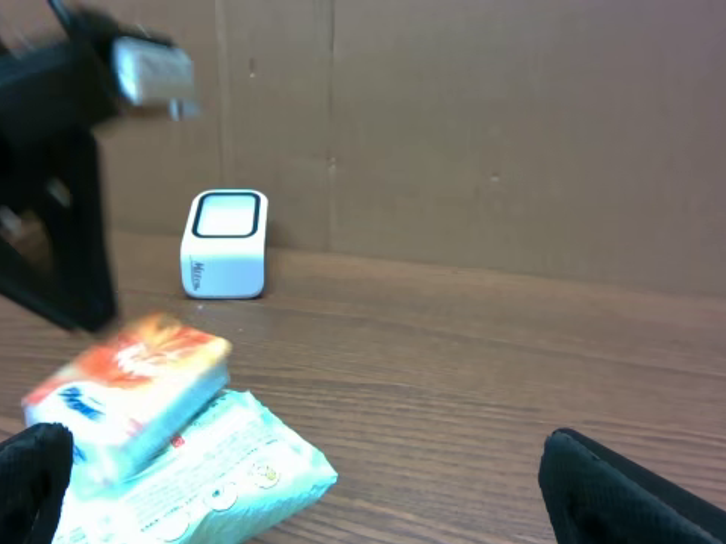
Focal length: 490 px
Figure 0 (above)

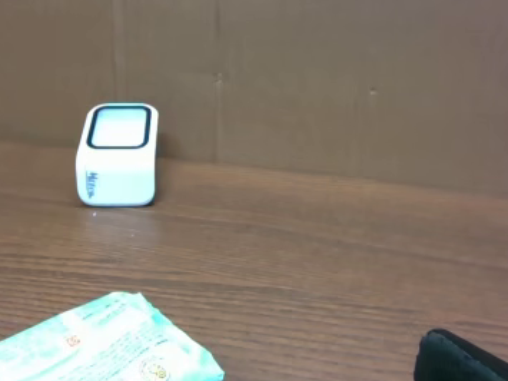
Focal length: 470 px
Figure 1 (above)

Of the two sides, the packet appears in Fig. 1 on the left.
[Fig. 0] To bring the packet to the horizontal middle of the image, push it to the right.
